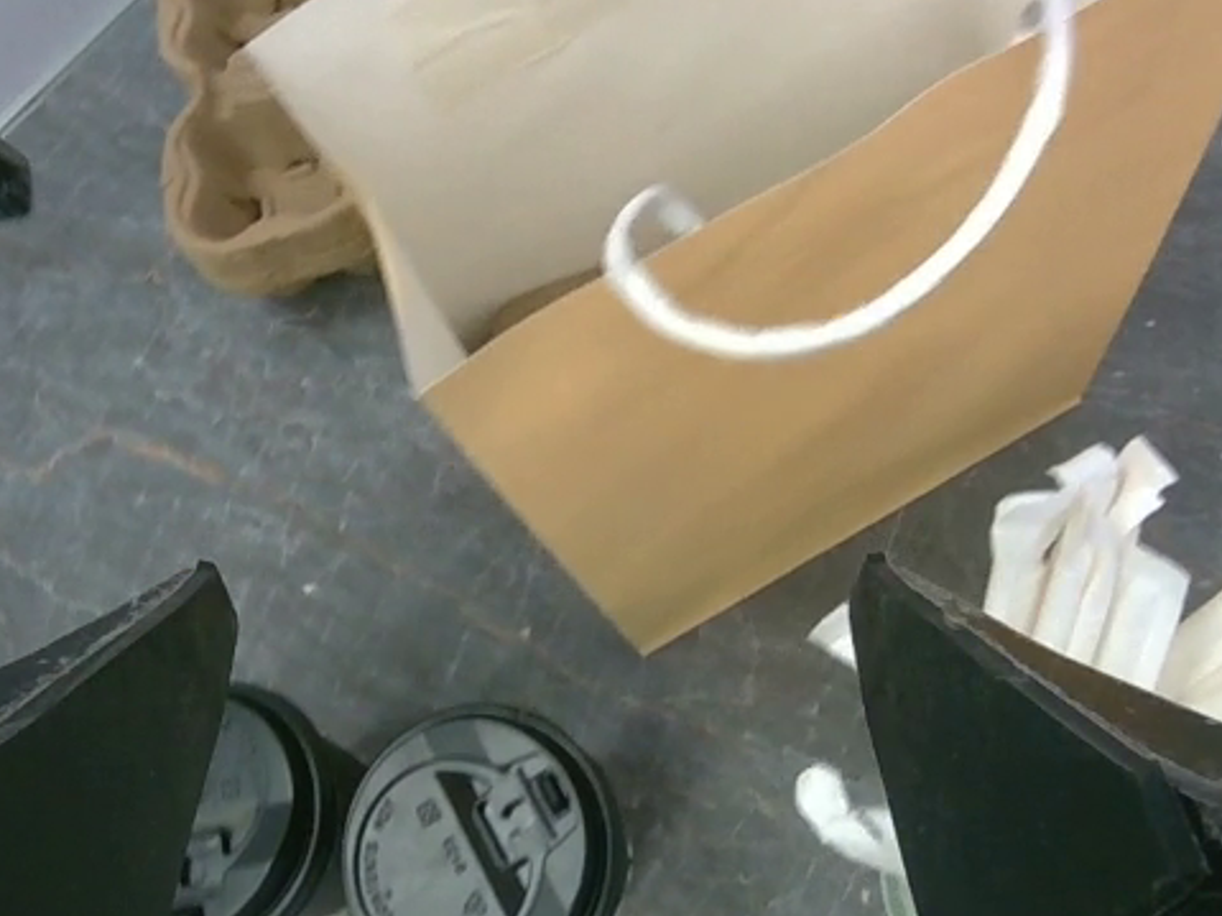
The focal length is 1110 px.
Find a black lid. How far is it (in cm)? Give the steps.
Pixel: (485, 830)
Opposite edges: (348, 858), (626, 858)
Span in the image = 626 - 348 = 278 px
True span ≈ 8.6 cm
Depth = focal length * true span / span in the image = 1110 * 8.6 / 278 = 34.3 cm
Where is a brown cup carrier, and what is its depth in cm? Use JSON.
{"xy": [266, 230], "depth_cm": 49.1}
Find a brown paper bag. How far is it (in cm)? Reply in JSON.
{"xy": [710, 21], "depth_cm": 31.6}
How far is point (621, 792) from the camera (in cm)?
44.2
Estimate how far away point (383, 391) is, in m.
0.537
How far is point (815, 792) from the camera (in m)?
0.239
